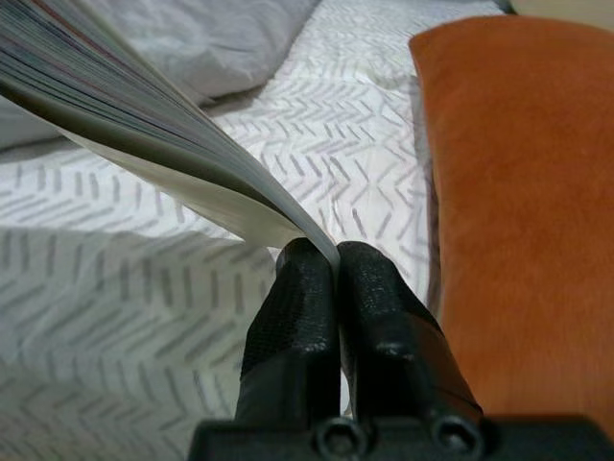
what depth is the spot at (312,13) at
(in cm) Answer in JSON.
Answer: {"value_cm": 71}
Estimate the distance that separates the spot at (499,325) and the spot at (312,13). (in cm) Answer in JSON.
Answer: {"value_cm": 70}
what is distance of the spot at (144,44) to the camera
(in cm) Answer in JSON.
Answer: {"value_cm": 37}
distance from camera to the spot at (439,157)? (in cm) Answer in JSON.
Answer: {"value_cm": 28}
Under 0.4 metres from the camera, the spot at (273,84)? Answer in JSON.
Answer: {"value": false}
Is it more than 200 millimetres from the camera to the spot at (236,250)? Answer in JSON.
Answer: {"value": true}
